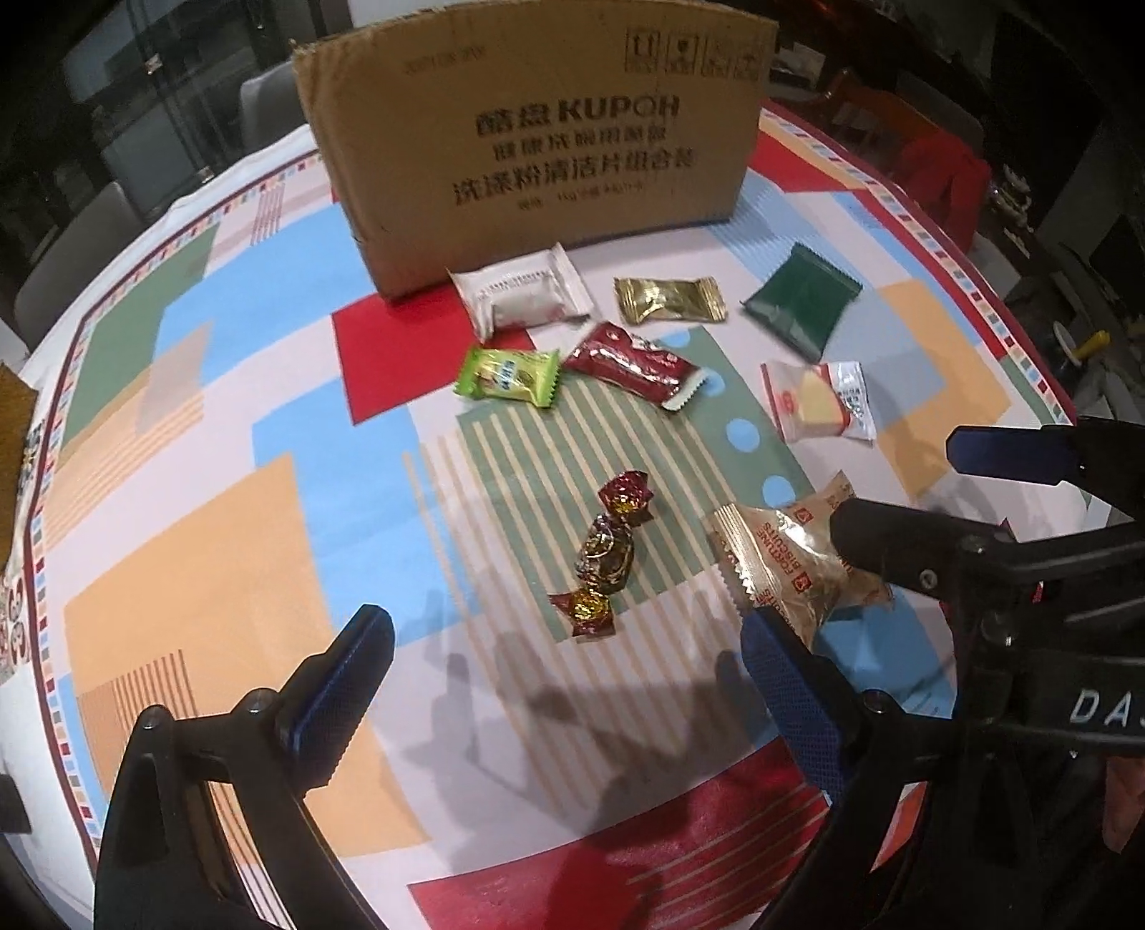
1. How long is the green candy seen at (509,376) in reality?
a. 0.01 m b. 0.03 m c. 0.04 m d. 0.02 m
c
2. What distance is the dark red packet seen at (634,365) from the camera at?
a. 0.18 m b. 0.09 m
a
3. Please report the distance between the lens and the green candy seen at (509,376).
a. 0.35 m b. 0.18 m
b
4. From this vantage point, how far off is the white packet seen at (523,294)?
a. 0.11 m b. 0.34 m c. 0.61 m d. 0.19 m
d
